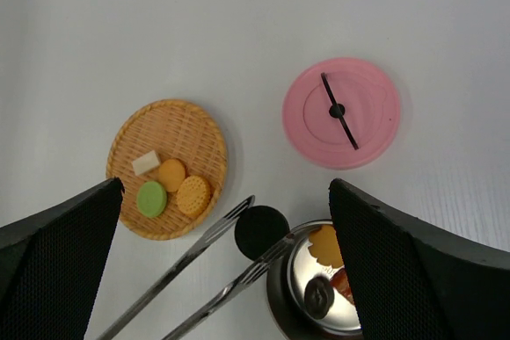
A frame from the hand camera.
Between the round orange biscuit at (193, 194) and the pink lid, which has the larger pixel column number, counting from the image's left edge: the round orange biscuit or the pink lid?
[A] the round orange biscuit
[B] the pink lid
[B] the pink lid

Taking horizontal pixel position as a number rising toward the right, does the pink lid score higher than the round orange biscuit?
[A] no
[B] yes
[B] yes

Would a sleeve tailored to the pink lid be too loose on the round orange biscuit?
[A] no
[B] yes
[B] yes

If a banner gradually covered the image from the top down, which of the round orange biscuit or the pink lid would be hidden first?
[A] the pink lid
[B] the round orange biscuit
[A] the pink lid

